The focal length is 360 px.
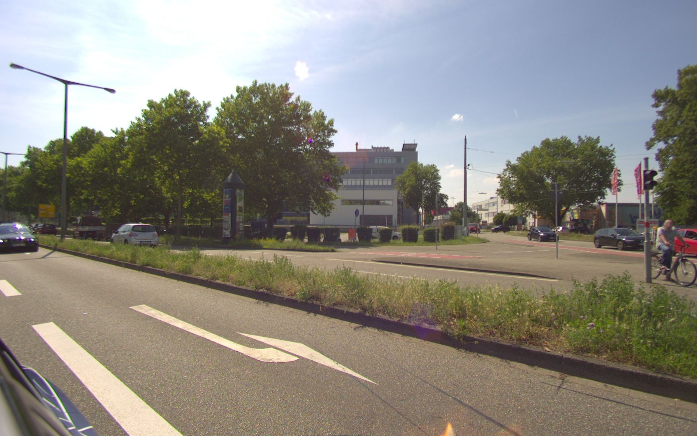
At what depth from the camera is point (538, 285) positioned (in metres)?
9.20

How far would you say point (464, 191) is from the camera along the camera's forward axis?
1433 inches

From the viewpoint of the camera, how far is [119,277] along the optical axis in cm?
964

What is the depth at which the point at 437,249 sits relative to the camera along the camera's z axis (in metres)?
25.4

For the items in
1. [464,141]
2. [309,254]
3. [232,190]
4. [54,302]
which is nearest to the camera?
[54,302]

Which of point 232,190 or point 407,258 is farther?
point 232,190

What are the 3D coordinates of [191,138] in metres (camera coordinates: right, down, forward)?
(-12.69, -6.38, 30.38)

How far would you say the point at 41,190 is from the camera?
57828 mm

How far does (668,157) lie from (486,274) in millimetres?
56832

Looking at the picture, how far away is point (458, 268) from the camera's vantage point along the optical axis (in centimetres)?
1300

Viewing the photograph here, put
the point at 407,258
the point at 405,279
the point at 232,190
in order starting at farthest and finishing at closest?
1. the point at 232,190
2. the point at 407,258
3. the point at 405,279

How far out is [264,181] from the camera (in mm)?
33026

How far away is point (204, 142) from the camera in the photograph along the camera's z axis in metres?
28.9

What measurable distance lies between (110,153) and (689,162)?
235 feet

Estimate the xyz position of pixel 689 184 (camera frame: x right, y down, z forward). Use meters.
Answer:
(45.79, -4.16, 47.91)

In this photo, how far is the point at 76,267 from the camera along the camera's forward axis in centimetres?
1206

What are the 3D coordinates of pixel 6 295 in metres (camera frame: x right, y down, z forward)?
(-7.02, 1.59, 7.55)

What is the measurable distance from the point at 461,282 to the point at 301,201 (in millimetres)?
26561

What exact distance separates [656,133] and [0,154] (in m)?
88.1

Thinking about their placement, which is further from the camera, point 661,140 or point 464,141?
point 661,140

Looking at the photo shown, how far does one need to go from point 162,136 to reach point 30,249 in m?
12.6

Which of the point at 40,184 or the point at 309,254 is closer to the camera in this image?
the point at 309,254

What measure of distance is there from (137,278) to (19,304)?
3026 mm
